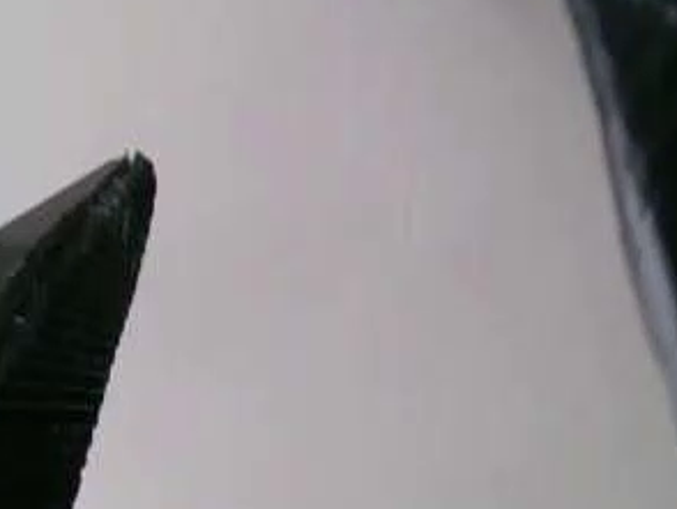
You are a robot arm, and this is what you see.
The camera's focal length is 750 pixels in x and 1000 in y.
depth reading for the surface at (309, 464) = 43.2cm.
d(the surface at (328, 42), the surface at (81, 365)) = 18.6cm.
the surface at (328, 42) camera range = 26.8cm.
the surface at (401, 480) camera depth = 41.3cm.
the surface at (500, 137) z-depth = 26.7cm.
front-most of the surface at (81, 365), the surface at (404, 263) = The surface at (81, 365).
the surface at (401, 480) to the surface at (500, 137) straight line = 19.2cm.
